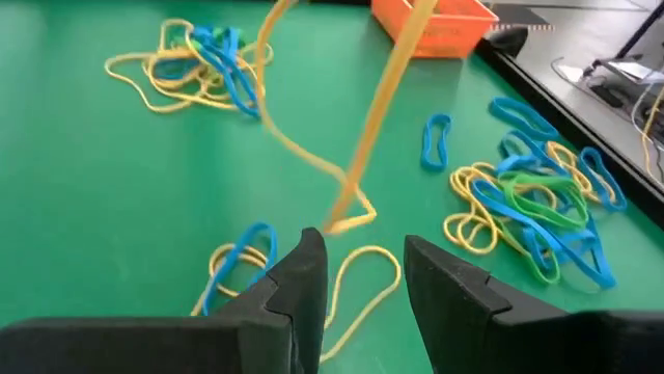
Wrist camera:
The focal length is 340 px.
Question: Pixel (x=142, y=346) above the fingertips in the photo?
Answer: nope

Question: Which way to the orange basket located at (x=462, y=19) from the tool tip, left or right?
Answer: right

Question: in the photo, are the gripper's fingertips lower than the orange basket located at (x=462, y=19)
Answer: yep

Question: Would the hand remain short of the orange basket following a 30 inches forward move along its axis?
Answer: nope

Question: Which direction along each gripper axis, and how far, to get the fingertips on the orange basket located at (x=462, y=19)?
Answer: right by 5.1 inches, then up by 4.0 inches, then forward by 12.7 inches

